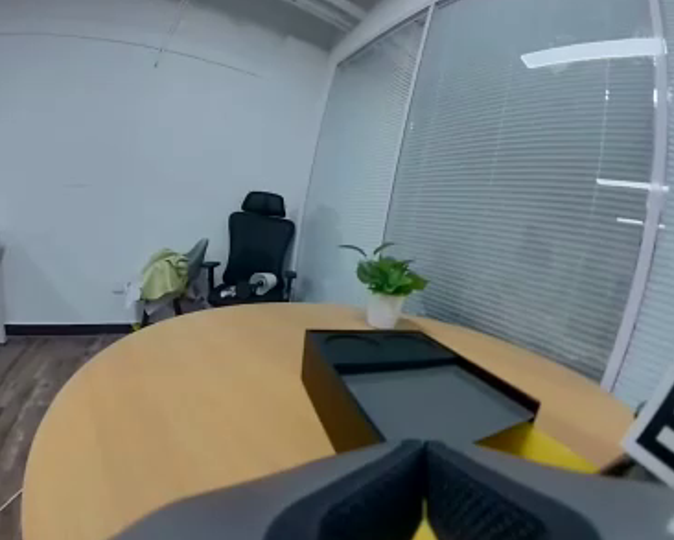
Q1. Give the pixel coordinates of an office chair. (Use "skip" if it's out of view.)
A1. [256, 247]

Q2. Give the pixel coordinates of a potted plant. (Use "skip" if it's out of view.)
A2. [387, 282]

